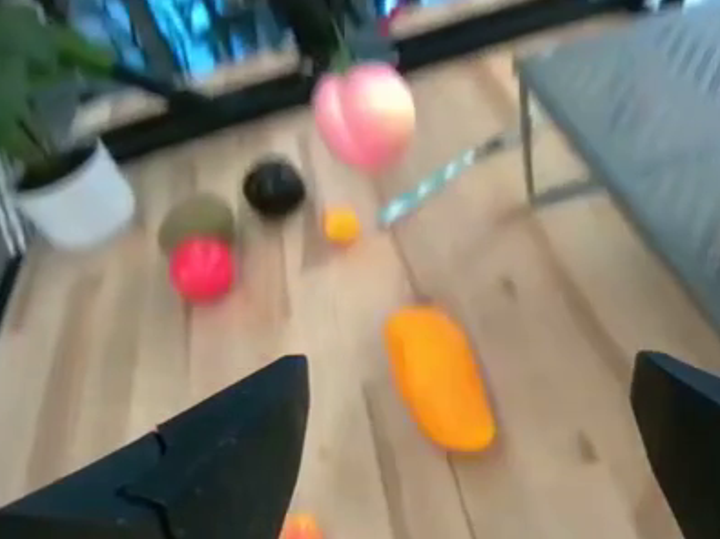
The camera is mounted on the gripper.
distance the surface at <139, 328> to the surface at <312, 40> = 28.0 centimetres
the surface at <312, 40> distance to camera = 47.2 centimetres
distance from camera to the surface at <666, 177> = 29.5 centimetres
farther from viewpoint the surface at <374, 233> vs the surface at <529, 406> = the surface at <374, 233>
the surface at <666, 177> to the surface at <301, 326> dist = 29.2 centimetres
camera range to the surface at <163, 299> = 55.1 centimetres
